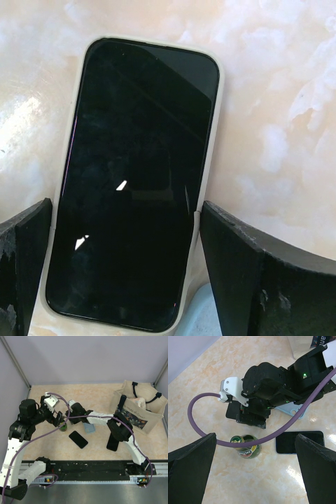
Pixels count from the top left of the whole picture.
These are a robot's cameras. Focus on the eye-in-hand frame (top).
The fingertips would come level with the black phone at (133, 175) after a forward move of 0.008 m.
